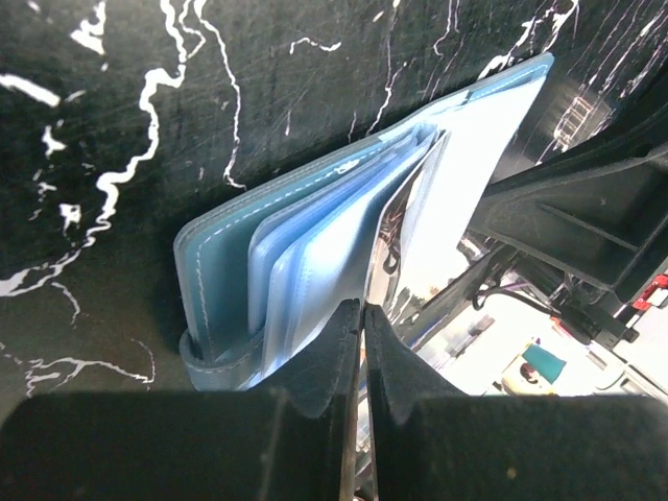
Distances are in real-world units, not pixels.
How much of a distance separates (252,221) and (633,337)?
1.508ft

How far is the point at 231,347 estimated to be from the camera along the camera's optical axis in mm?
125

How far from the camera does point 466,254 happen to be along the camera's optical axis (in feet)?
1.090

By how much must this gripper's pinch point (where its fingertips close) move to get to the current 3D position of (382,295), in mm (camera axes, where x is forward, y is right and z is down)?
(15, 9, -3)

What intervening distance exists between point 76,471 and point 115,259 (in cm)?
6.4

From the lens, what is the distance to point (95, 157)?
71 millimetres

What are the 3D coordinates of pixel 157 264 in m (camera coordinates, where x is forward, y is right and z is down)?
(0.098, -0.037, 0.003)

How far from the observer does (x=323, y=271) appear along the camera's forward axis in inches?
4.65

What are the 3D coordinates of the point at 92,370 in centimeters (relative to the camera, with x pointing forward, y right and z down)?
(10.7, -5.5, 2.7)

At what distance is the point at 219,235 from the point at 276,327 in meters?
0.032

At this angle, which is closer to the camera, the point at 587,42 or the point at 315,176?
the point at 315,176

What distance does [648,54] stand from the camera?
0.321 meters

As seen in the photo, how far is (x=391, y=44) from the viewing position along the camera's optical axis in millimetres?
103

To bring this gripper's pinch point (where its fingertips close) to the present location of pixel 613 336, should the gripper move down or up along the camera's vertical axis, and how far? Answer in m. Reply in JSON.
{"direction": "down", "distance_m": 0.067}

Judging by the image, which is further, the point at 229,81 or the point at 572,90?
the point at 572,90

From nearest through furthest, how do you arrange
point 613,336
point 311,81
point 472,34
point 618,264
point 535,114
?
point 311,81
point 472,34
point 618,264
point 535,114
point 613,336

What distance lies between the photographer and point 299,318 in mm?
122

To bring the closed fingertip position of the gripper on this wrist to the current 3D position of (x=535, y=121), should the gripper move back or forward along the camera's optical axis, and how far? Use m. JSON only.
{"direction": "forward", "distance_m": 0.078}

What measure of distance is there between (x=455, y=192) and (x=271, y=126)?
0.311 ft

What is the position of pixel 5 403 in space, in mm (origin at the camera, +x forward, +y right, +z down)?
(94, -66, 31)

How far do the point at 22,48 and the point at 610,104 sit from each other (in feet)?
1.329

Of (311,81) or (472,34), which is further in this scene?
(472,34)

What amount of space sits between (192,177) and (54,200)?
0.024 meters

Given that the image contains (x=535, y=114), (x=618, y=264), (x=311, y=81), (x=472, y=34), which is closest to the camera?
(x=311, y=81)

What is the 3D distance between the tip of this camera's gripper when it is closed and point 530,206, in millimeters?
108

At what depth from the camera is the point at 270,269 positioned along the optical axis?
0.342ft

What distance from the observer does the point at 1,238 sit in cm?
7.0
